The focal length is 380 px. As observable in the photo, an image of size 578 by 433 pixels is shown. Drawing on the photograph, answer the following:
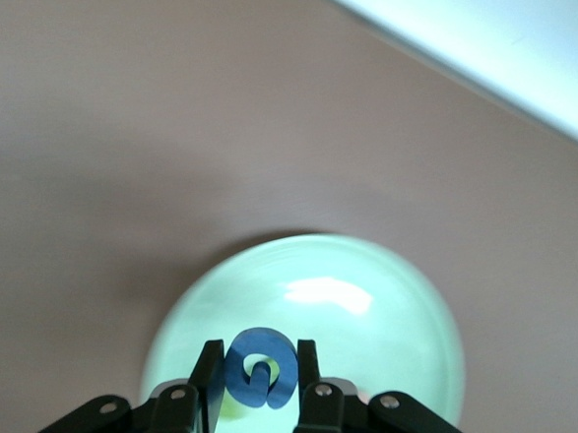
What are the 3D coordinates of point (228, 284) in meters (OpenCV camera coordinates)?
(-0.037, 0.042, 0.235)

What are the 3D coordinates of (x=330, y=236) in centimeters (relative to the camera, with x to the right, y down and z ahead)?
(2.6, 1.3, 23.7)

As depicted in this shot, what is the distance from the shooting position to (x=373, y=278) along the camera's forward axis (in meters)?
0.248

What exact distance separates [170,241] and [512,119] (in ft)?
0.859

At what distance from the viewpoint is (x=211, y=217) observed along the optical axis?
0.248 metres

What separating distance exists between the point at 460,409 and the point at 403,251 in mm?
127

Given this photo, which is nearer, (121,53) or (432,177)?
(121,53)

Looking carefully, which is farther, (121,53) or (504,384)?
(504,384)

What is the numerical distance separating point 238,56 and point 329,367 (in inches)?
8.48

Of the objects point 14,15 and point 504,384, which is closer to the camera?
point 14,15

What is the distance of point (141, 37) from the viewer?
0.786 feet

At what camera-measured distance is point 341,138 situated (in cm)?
26.2

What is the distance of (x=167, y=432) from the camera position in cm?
9.1

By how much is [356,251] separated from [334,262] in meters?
0.017

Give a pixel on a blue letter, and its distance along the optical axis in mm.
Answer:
(259, 368), 148 mm

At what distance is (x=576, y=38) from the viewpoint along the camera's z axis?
297 mm

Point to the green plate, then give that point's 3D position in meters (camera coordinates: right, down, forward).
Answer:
[390,328], at (0.068, 0.076, 0.256)

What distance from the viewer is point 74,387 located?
0.234 m

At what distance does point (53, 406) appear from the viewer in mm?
232
